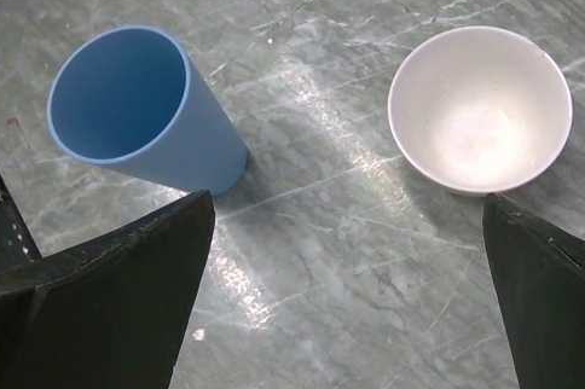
Operator: Should a rope on the light-blue cup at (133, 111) be pulled leftwards to centre it in the frame?
A. no
B. yes
Robot: A
Operator: As the wrist camera sees it, which direction, right or left, takes the gripper away from contact with the light-blue cup?
A. right
B. left
Robot: A
Operator: Suppose you stand behind the camera facing the same way. Which shoulder, left or right, is the plain bowl at (480, 106) farther from?
A. left
B. right
Robot: A
